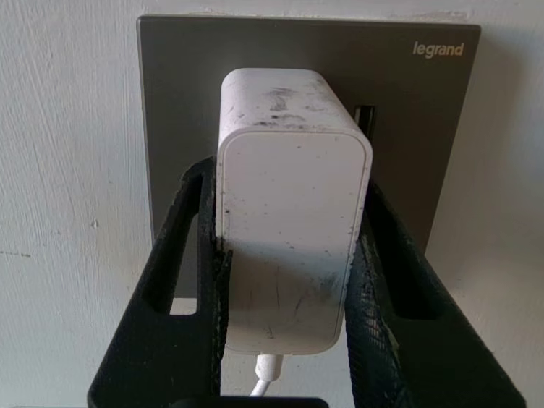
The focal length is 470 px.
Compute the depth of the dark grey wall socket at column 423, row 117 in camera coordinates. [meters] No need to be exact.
0.14 m.
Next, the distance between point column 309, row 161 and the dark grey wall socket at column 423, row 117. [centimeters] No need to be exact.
6 cm.
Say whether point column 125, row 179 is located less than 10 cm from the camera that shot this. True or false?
False.
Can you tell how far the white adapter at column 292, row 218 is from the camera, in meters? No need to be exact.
0.10 m.
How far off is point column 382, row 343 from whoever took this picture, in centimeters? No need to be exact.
8 cm.
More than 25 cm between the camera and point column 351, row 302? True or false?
False.
